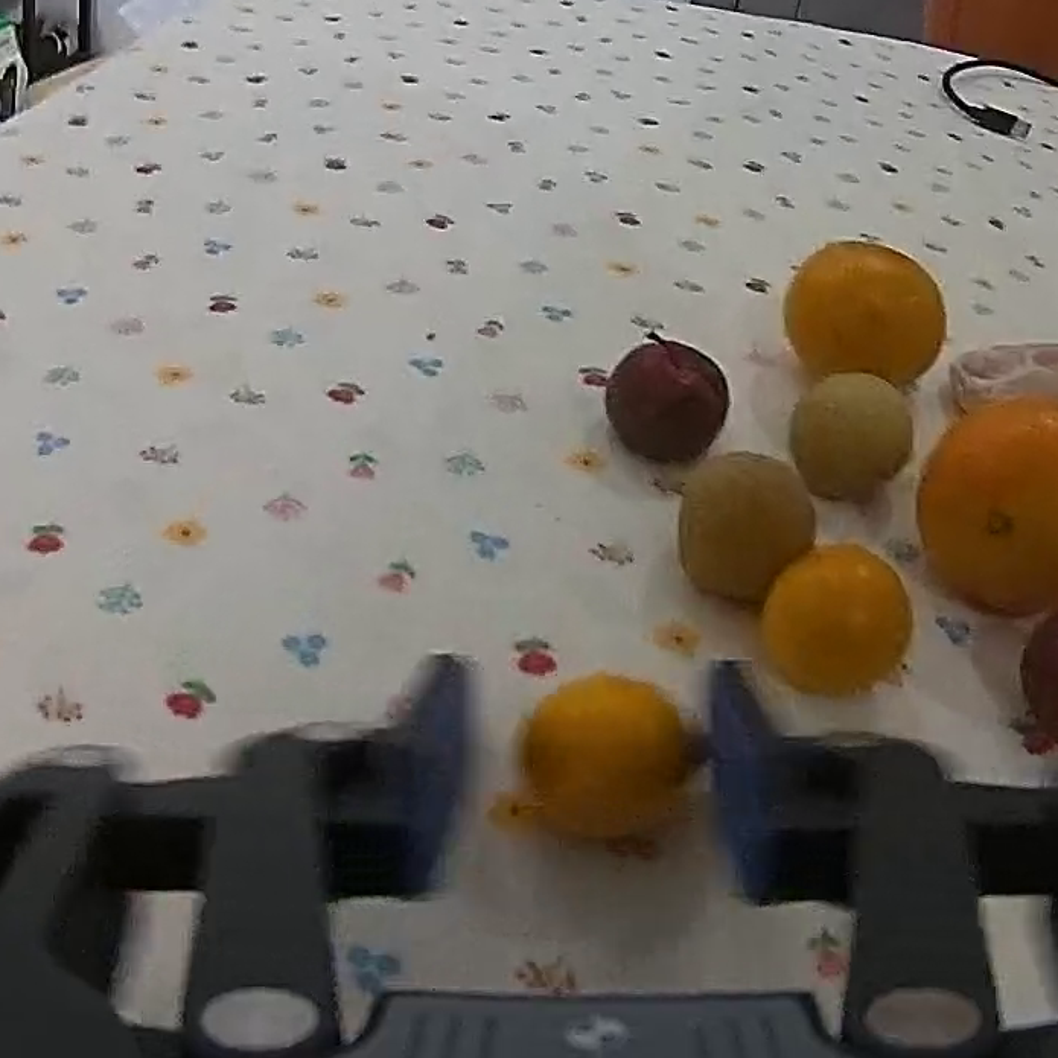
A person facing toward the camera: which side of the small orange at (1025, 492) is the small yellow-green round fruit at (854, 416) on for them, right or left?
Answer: right
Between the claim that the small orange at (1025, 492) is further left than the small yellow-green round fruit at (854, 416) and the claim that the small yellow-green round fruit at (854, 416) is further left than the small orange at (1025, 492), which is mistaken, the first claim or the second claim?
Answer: the first claim
